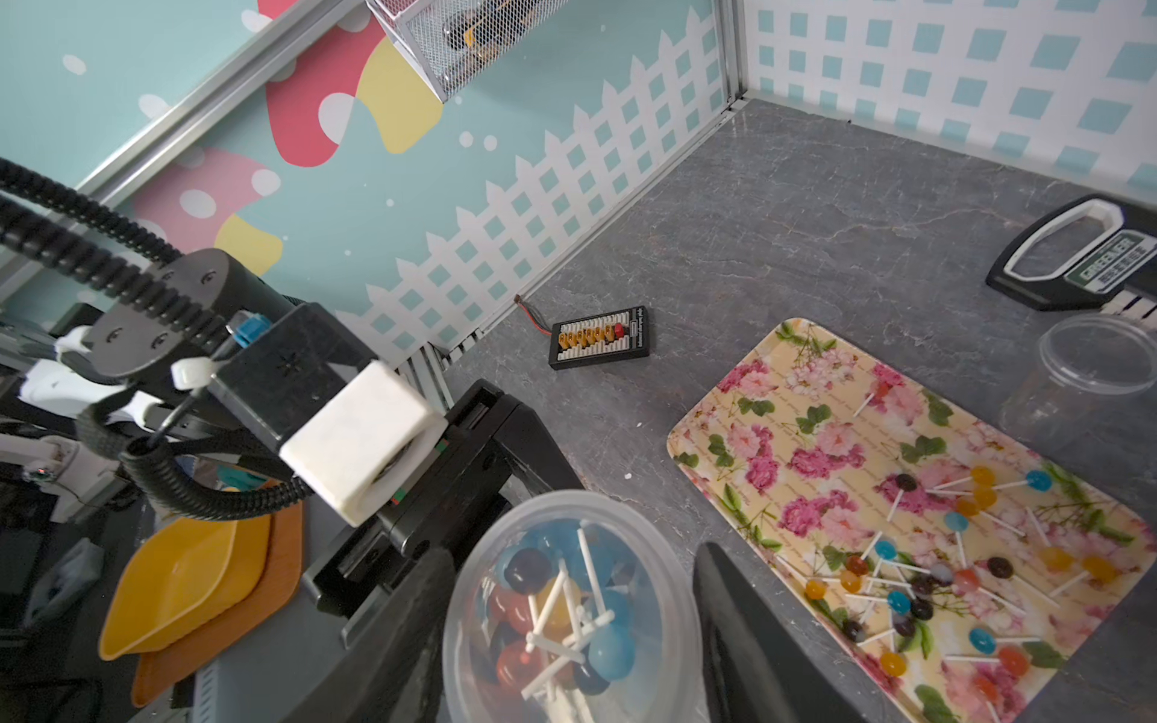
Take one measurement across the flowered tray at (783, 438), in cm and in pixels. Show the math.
True span ≈ 21.7 cm
Opposite edges: (810, 611), (982, 421)
Span in pixels = sqrt((982 - 810)^2 + (611 - 421)^2) = 256 px
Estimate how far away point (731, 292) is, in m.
0.54
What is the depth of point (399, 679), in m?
0.06
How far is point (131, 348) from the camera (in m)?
0.15
